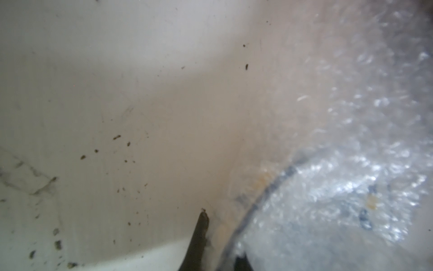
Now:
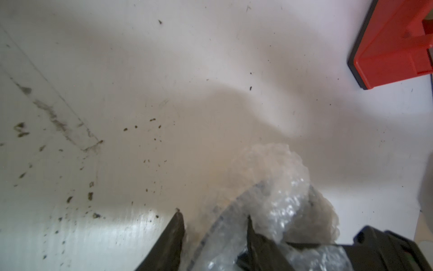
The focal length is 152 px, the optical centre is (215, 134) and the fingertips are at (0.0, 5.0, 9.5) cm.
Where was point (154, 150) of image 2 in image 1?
[127, 174]
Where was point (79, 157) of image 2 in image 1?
[30, 204]
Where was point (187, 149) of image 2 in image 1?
[172, 165]
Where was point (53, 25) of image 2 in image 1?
out of view
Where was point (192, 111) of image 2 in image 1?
[168, 115]
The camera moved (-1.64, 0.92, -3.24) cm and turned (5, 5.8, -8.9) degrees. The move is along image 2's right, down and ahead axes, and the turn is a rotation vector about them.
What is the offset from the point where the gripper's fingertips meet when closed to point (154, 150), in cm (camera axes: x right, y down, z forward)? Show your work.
In image 1: (127, 174)
Lens distortion: small
Corrected for the turn = (127, 174) rotated by (-5, -5.8, 8.9) degrees = (96, 175)
Disparity in x = 96 - 154 = -58 px
Pixels from centre = 96 - 215 = -119 px
Depth = (focal length × move right - pixels from centre × move ahead) / disparity = (152 × (-1.64) - (-119) × (-3.24)) / (-58) = (-249.28 - 385.56) / (-58) = -634.84 / (-58) = 10.9 cm
Right of the camera = (x - centre x) × depth / focal length = (154 - 215) × 10.9 / 152 = -4.4 cm
Down from the camera = (y - centre y) × depth / focal length = (150 - 134) × 10.9 / 152 = 1.1 cm
Offset = (right, down, depth) - fingertips = (-4.4, 1.1, 10.9) - (0.0, 5.0, 9.5) = (-4.4, -3.9, 1.4) cm
Between the fingers? no
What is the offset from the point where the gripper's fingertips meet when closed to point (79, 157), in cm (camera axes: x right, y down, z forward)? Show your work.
In image 1: (30, 204)
Lens distortion: small
Corrected for the turn = (30, 204) rotated by (-5, -5.8, 8.9) degrees = (-35, 196)
Disparity in x = -35 - 79 = -114 px
Pixels from centre = -35 - 215 = -250 px
Depth = (focal length × move right - pixels from centre × move ahead) / disparity = (152 × (-1.64) - (-250) × (-3.24)) / (-114) = (-249.28 - 810) / (-114) = -1059.28 / (-114) = 9.3 cm
Right of the camera = (x - centre x) × depth / focal length = (79 - 215) × 9.3 / 152 = -8.3 cm
Down from the camera = (y - centre y) × depth / focal length = (157 - 134) × 9.3 / 152 = 1.4 cm
Offset = (right, down, depth) - fingertips = (-8.3, 1.4, 9.3) - (0.0, 5.0, 9.5) = (-8.3, -3.6, -0.2) cm
Between the fingers? no
